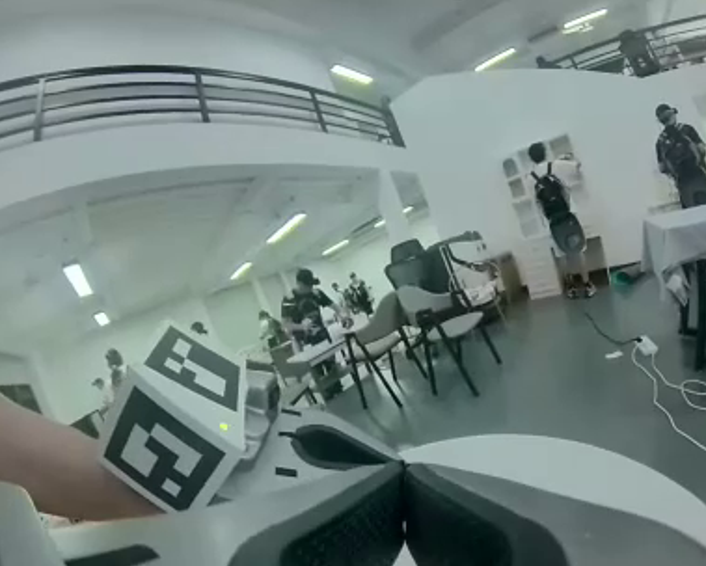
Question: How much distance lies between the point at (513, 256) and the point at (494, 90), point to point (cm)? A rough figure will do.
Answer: 248 centimeters

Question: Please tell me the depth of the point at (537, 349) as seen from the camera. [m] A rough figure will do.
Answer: 1.90 meters

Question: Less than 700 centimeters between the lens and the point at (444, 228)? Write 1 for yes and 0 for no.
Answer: 1

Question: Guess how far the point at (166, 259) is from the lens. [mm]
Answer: 4418 millimeters

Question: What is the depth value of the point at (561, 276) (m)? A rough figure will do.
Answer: 3.02 meters

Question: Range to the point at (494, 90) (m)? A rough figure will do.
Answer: 3.41 meters

